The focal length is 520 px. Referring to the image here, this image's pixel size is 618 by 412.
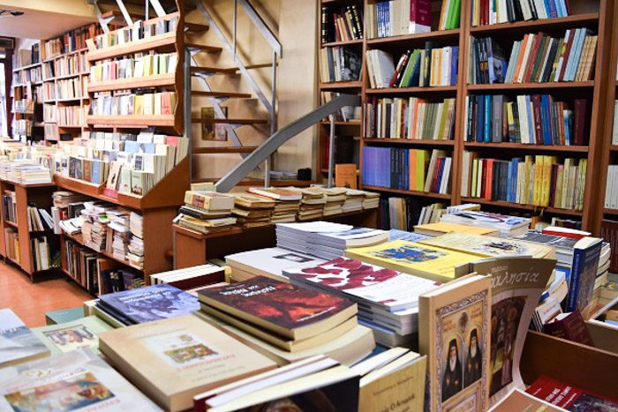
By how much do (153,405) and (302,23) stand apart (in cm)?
425

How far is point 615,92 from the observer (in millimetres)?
2781

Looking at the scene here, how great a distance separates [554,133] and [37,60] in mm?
8804

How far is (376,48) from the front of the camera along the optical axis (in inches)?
153

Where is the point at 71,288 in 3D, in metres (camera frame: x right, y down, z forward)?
(-2.11, 0.74, 4.68)

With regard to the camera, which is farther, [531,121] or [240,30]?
[240,30]

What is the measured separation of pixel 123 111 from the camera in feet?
17.2

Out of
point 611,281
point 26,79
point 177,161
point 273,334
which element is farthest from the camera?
point 26,79

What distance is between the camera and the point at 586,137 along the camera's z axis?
286 cm

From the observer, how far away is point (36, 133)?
9172mm

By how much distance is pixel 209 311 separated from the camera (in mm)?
1104

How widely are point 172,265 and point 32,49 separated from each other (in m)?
7.39

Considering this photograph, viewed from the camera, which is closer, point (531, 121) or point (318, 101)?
point (531, 121)

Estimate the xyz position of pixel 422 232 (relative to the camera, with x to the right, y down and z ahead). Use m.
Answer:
(0.44, 0.10, 2.01)

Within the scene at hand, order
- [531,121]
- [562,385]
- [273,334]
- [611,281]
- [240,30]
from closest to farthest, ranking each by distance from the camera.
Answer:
[273,334], [562,385], [611,281], [531,121], [240,30]

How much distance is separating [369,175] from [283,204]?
130 centimetres

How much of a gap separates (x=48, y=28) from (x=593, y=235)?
7617mm

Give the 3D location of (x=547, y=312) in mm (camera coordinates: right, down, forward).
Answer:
(698, 312, 1533)

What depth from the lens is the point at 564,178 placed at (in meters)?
2.90

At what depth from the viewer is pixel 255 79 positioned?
17.1 feet

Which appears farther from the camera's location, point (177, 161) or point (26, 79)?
point (26, 79)

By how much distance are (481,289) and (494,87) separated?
231 centimetres

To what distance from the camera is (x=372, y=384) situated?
0.89m
